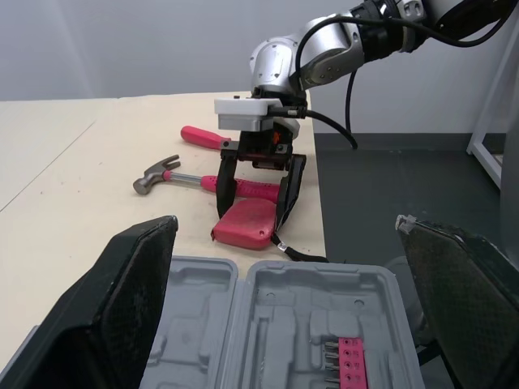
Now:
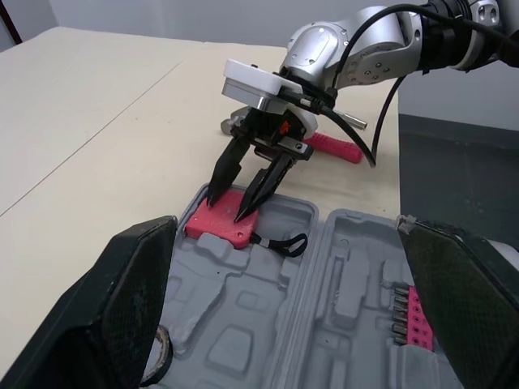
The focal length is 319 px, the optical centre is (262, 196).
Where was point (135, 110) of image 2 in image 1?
[42, 183]
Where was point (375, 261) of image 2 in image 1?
[302, 313]
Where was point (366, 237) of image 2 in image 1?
[293, 286]
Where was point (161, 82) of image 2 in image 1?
[72, 146]
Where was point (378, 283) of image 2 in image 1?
[307, 340]
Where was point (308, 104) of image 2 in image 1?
moved
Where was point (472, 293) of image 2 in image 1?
on the gripper
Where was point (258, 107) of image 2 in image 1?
moved
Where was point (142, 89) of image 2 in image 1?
[50, 158]
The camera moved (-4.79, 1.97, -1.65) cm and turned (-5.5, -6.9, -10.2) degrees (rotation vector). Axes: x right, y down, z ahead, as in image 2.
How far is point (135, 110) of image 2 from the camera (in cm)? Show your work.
Same point in image 1: (42, 183)
Lens distortion: too large to triangulate
Depth ≈ 47.6 cm
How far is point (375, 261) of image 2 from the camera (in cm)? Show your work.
Same point in image 1: (302, 313)
Lens distortion: small
With the camera's turn undone = (302, 313) rotated by (5.5, 6.9, 10.2) degrees = (321, 290)
Shift in x = 321 − 375 = -54 px
Pixels from centre = 321 − 262 = 59 px
Depth = (focal length × move right − pixels from centre × move ahead) / shift = (319 × (-4.79) − 59 × (-1.65)) / (-54) = (-1528.01 − (-97.35)) / (-54) = -1430.66 / (-54) = 26.5 cm
